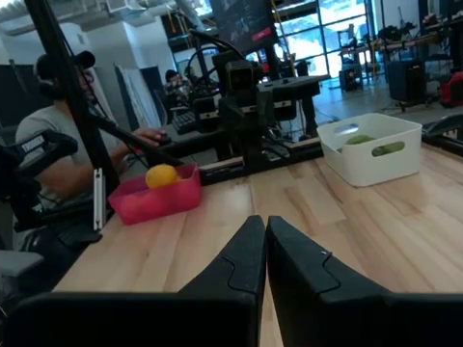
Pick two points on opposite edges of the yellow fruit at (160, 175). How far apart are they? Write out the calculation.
Real size ≈ 6.3 cm
Edge pixels: (146, 179), (176, 171)
Size in the image = sqrt((176 - 146)^2 + (179 - 171)^2) = 31 px
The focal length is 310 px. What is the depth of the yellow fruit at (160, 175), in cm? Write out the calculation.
Depth = focal length * real size / size in the image = 310 * 6.3 / 31 = 63.0 cm
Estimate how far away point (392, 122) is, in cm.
62.0
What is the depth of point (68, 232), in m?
0.717
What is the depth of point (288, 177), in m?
0.682
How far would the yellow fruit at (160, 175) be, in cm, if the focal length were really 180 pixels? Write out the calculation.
Depth = focal length * real size / size in the image = 180 * 6.3 / 31 = 36.6 cm
